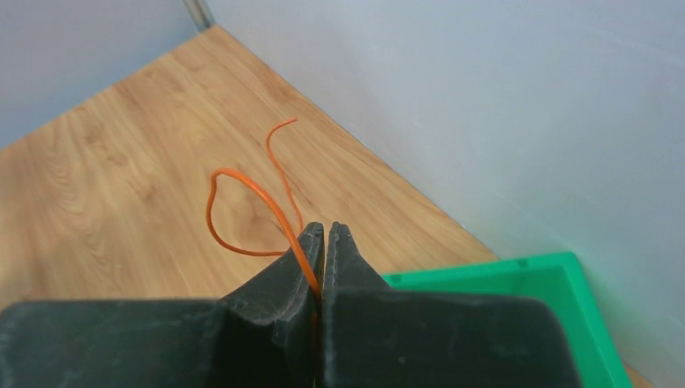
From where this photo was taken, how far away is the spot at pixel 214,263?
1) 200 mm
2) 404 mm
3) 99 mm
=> 2
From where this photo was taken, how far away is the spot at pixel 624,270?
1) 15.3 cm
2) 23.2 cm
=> 2
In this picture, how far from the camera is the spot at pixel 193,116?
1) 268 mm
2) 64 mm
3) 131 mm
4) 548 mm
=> 4
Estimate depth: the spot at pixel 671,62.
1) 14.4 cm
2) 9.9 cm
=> 1
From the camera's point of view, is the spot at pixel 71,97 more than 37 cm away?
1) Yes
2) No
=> 1
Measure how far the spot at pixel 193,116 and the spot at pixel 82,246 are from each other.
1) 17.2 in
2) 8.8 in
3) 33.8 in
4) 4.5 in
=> 2
